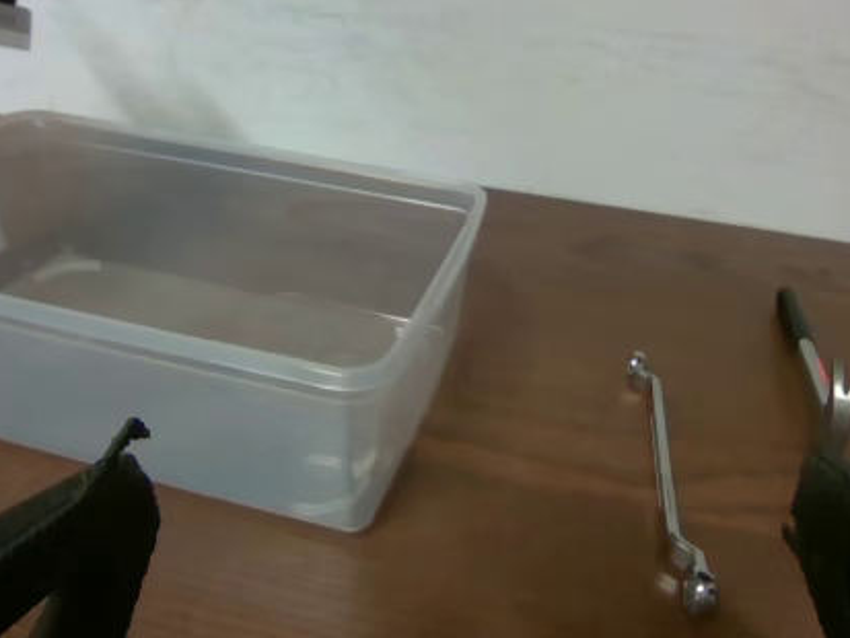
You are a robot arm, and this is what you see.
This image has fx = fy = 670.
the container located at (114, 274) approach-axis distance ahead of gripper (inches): 13.2
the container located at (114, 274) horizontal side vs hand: left
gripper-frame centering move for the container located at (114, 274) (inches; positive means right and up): -9.6, -4.8
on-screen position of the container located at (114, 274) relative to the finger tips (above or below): above
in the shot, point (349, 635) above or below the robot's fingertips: below
